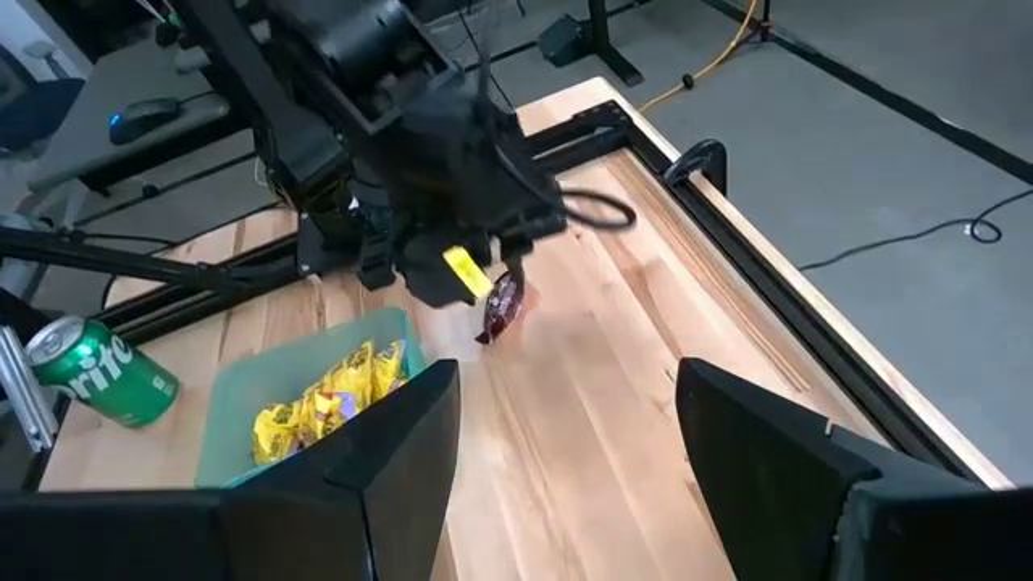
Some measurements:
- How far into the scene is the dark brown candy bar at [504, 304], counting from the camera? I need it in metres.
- 0.509 m.
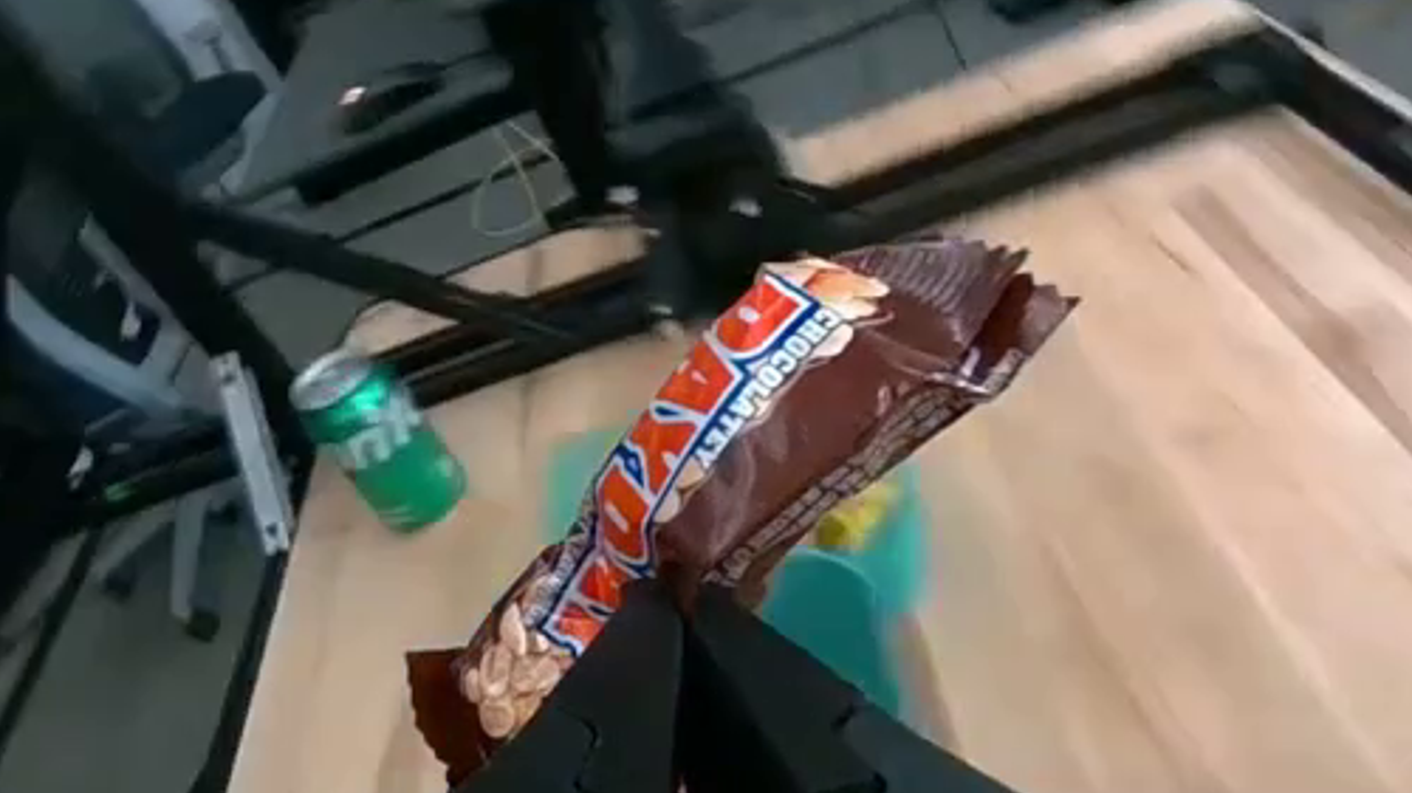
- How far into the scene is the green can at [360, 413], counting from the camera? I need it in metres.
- 0.555 m.
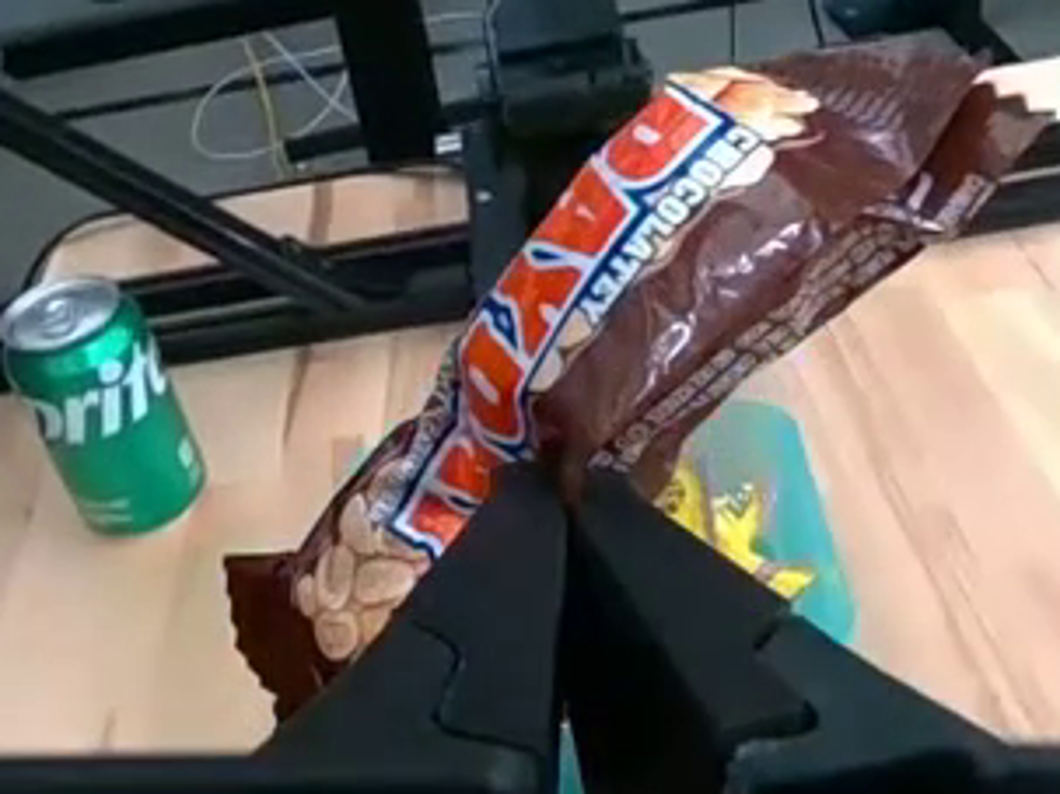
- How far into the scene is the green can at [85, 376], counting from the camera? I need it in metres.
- 0.499 m.
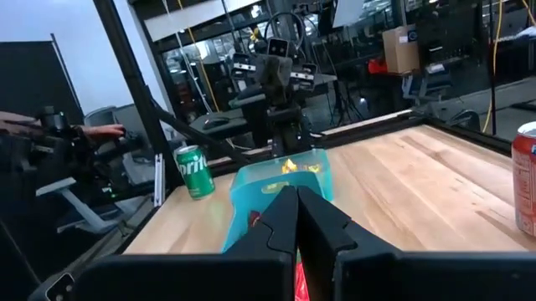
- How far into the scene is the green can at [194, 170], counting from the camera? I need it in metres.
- 0.633 m.
